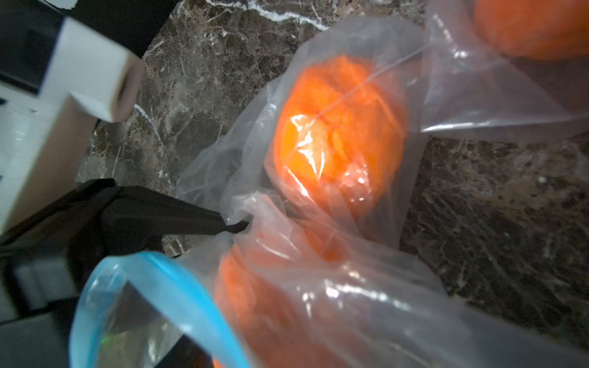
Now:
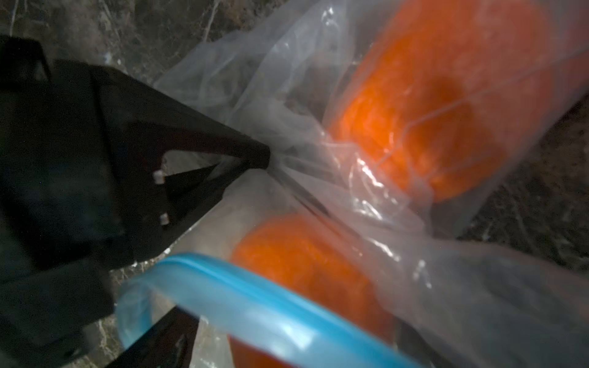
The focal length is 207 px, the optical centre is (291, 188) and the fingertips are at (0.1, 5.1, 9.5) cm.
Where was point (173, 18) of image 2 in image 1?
[197, 141]
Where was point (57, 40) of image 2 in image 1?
[135, 168]
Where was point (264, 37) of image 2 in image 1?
[238, 137]
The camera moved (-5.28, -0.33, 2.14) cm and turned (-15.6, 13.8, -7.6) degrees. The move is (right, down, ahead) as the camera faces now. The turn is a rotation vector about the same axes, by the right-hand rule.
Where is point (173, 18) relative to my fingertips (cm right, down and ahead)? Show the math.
In image 1: (197, 141)
Lens distortion: small
Corrected for the turn = (197, 141) rotated by (15.6, -13.8, 7.6) degrees = (124, 41)
Disparity in x = 124 − 173 = -49 px
Pixels from centre = 124 − 291 = -167 px
Depth = (focal length × move right − pixels from centre × move ahead) ÷ disparity = (207 × (-5.28) − (-167) × 2.14) ÷ (-49) = (-1092.96 − (-357.38)) ÷ (-49) = -735.58 ÷ (-49) = 15.0 cm
Right of the camera ≈ -8.6 cm
Down from the camera ≈ -11.6 cm
From the fingertips = (right, down, depth) − fingertips = (-8.6, -11.6, 15.0) − (0.1, 5.1, 9.5) = (-8.7, -16.7, 5.5) cm
Between the fingers? no
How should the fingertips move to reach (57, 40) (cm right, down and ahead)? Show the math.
In image 1: (135, 168)
Lens distortion: small
Corrected for the turn = (135, 168) rotated by (15.6, -13.8, 7.6) degrees = (25, 60)
Disparity in x = 25 − 57 = -32 px
Pixels from centre = 25 − 291 = -266 px
Depth = (focal length × move right − pixels from centre × move ahead) ÷ disparity = (207 × (-5.28) − (-266) × 2.14) ÷ (-32) = (-1092.96 − (-569.24)) ÷ (-32) = -523.72 ÷ (-32) = 16.4 cm
Right of the camera ≈ -18.6 cm
Down from the camera ≈ -11.1 cm
From the fingertips = (right, down, depth) − fingertips = (-18.6, -11.1, 16.4) − (0.1, 5.1, 9.5) = (-18.7, -16.2, 6.9) cm
Between the fingers? no
